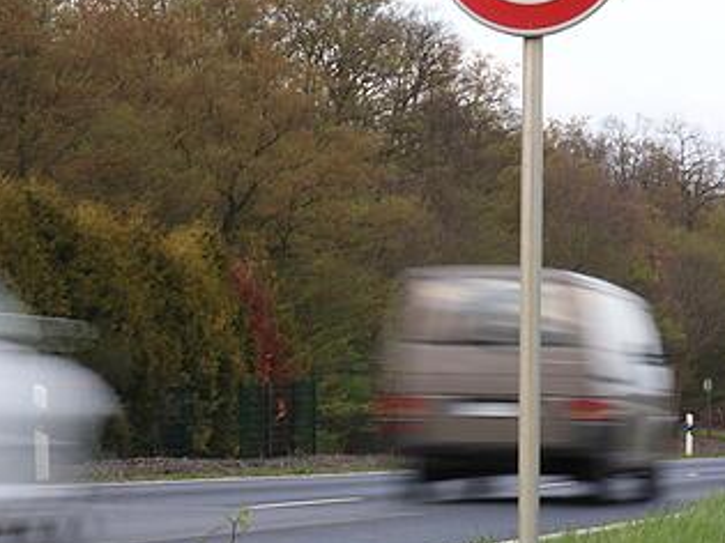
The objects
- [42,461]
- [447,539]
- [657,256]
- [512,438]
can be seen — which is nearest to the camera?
[42,461]

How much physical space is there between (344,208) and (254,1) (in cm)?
726

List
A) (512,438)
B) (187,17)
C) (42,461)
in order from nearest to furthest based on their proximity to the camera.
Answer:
(42,461) → (512,438) → (187,17)

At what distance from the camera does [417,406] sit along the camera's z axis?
53.3ft

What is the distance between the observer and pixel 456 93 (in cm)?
5829

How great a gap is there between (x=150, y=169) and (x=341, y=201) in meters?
6.48

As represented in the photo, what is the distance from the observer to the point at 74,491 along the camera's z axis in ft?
31.1

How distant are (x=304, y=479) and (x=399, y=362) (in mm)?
7474

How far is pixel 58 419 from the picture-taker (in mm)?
9331

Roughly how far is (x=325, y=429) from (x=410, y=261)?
1016cm

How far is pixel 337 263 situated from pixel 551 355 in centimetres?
3350

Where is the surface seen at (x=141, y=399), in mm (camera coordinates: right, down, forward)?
(-3896, 2253, 32164)

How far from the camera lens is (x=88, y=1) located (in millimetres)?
47648

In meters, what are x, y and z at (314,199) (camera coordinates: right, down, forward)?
(-1.29, -1.93, 48.68)

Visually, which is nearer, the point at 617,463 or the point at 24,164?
the point at 617,463

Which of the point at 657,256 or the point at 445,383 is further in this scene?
the point at 657,256

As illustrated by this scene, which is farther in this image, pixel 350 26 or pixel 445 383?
pixel 350 26

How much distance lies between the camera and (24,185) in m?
31.2

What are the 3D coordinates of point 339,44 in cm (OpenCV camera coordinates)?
(-69, -678, 5475)

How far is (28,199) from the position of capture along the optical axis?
31013 mm

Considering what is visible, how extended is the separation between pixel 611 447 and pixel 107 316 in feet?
55.4

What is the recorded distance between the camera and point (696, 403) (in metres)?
75.7

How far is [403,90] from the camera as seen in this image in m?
57.2
